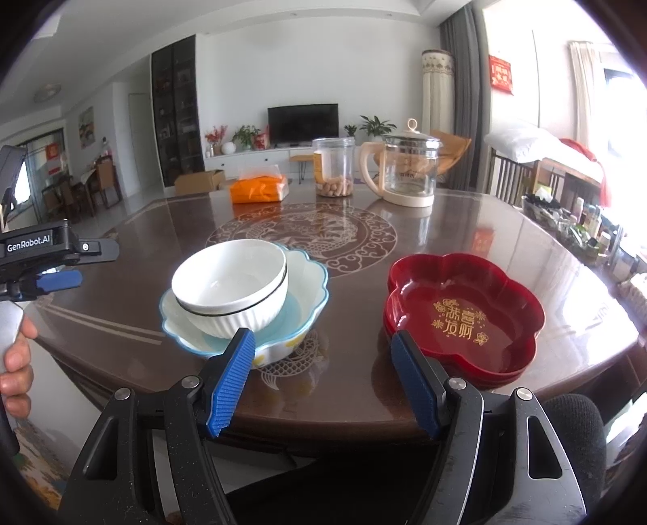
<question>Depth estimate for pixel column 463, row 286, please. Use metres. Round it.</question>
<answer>Approx. 0.3 meters</answer>
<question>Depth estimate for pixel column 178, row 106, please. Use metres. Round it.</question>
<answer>Approx. 2.4 meters</answer>
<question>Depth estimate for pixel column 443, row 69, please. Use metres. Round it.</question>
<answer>Approx. 1.8 meters</answer>
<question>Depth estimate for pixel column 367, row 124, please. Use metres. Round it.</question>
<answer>Approx. 2.6 meters</answer>
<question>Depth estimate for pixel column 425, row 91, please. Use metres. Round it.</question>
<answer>Approx. 2.1 meters</answer>
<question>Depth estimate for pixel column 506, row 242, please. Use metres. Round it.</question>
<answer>Approx. 0.4 meters</answer>
